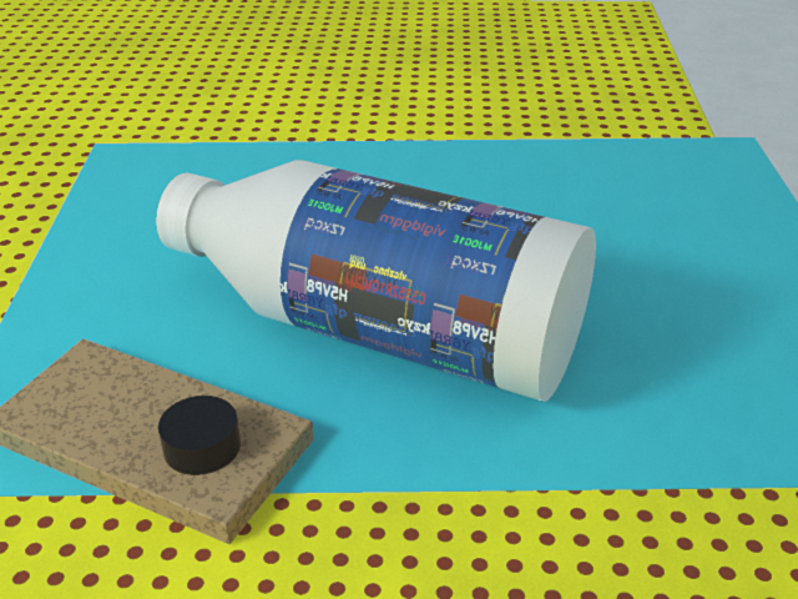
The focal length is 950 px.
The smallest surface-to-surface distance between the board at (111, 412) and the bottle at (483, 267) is 0.03 m.
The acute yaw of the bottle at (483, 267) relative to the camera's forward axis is 64 degrees.
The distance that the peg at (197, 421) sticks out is 0.01 m.
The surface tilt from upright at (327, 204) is 68 degrees.
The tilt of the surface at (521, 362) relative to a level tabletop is 90 degrees.
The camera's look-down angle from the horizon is 37 degrees.
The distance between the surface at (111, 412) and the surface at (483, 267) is 0.13 m.
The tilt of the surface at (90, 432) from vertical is 90 degrees.
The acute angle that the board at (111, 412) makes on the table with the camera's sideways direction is 27 degrees.
